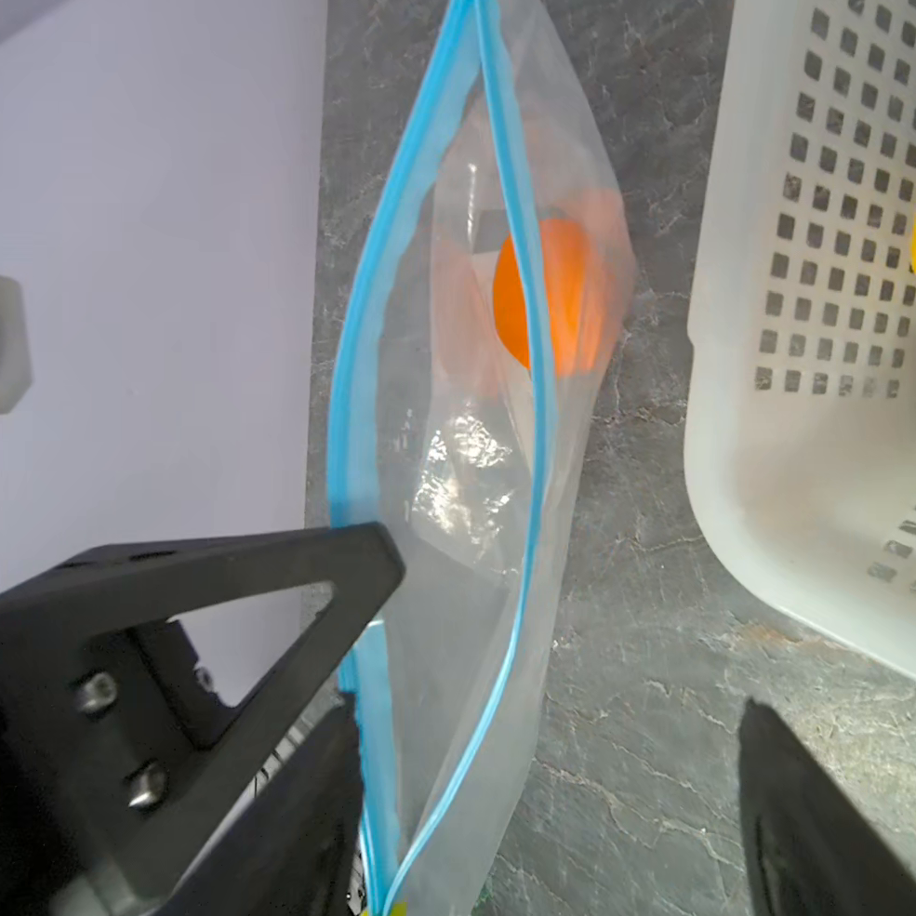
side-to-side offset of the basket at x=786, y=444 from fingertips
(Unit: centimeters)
It's 7 centimeters right.
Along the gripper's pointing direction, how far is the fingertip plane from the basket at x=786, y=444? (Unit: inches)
4 inches from the fingertips.
